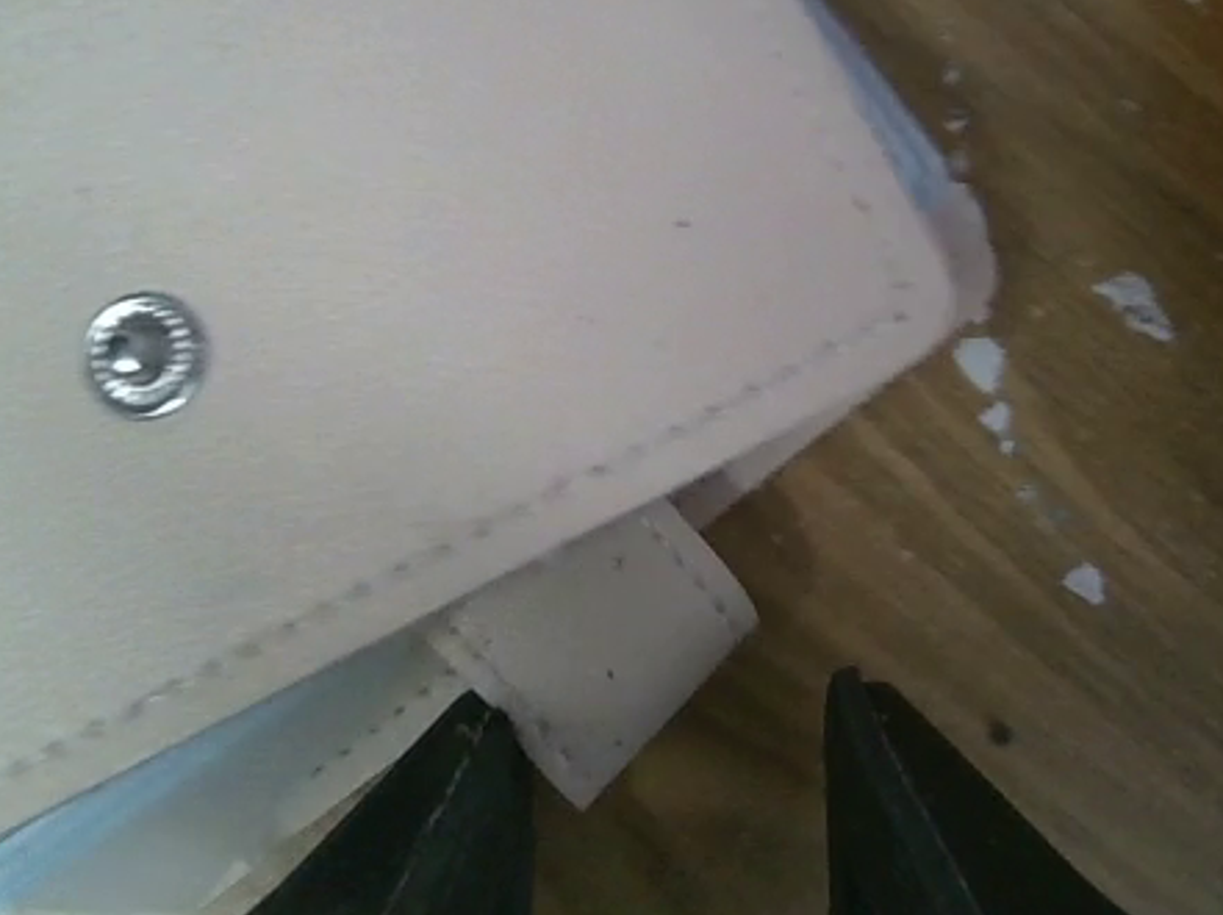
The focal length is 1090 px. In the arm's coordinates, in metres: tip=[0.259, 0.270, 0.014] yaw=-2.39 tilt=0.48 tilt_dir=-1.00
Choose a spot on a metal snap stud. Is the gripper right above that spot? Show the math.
Metal snap stud: at (145, 342)
Where the gripper would land: (677, 735)
Offset right in the picture: about -0.039 m
Offset up in the picture: about 0.035 m
Picture right, in the arm's axes = (cos(yaw), sin(yaw)) = (cos(-2.39), sin(-2.39)) = (-0.731, -0.683)
Picture up, in the arm's axes = (-sin(yaw), cos(yaw)) = (0.683, -0.731)
Move = offset right * picture right + offset up * picture up = -0.039 * (-0.731, -0.683) + 0.035 * (0.683, -0.731) = (0.052, 0.001) m
Goal = tip + move = (0.259, 0.270) + (0.052, 0.001) = (0.311, 0.271) m
Distance to move = sqrt(0.052^2 + 0.001^2) = 0.052 m
Lined up (within 0.02 m)? 0.052 >= 0.02, so no
